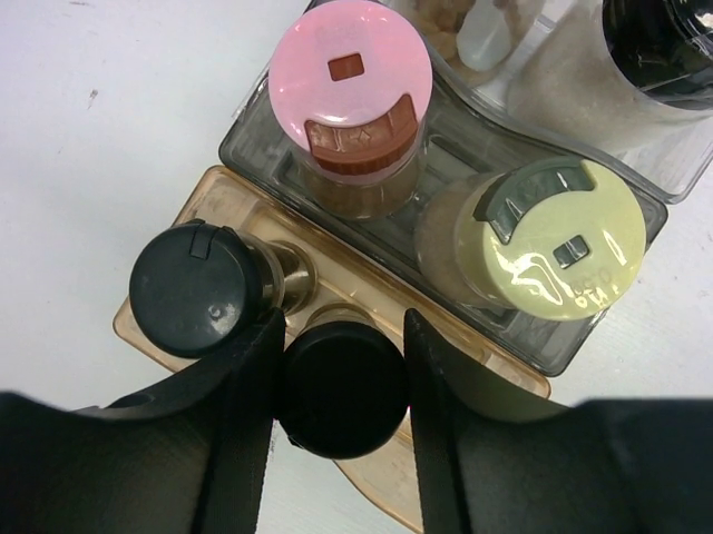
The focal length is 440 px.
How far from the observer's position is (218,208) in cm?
17.0

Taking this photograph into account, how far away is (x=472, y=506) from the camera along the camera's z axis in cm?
6.5

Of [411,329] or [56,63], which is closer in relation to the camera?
[411,329]

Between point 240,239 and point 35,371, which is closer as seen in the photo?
point 240,239

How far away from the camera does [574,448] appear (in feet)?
0.13

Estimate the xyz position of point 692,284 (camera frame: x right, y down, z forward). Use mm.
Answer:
(174, 7, 227)

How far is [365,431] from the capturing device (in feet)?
0.39

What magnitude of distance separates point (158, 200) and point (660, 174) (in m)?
0.27

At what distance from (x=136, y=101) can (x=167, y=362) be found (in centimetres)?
14.8

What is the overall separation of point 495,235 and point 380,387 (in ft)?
0.17

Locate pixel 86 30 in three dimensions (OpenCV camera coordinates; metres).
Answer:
(-0.151, -0.131, 0.234)

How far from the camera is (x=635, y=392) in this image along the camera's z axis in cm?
23.1

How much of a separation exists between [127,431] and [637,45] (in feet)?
0.52

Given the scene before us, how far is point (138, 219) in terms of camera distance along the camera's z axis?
0.24m

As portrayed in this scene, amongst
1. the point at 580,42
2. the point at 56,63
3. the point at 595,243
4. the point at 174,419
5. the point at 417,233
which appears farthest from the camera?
the point at 56,63

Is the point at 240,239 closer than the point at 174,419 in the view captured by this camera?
No

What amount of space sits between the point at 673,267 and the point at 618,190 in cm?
14.5

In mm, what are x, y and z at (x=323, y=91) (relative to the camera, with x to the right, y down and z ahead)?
(-11, -50, 120)

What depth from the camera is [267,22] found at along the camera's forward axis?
0.23 meters

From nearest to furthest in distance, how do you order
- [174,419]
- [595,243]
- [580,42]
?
[174,419], [595,243], [580,42]

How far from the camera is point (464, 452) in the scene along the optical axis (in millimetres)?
68

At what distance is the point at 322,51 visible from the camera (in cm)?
12.0

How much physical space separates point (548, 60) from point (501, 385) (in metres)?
0.14
